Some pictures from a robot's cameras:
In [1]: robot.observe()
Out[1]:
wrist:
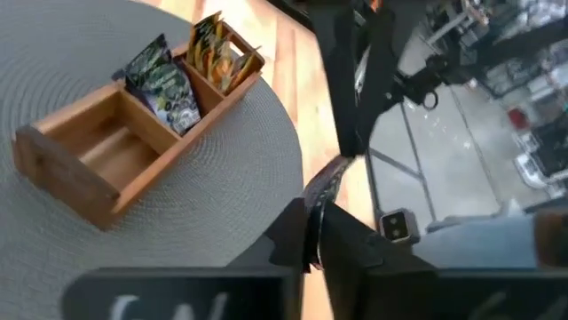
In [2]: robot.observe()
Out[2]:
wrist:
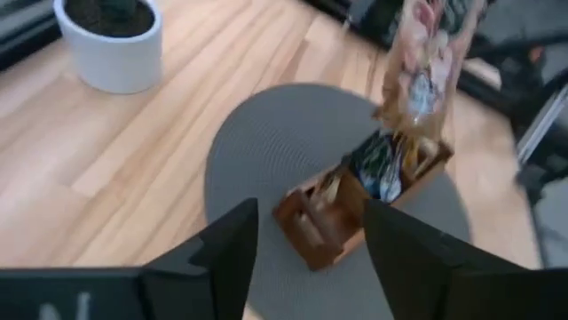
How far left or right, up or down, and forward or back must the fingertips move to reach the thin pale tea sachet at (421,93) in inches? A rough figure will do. right: 4; up: 1; forward: 6
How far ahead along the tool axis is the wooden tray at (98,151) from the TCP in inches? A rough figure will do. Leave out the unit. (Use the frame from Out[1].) 5
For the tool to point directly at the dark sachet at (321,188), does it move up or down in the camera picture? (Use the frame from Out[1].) up
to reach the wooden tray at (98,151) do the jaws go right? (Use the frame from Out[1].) no
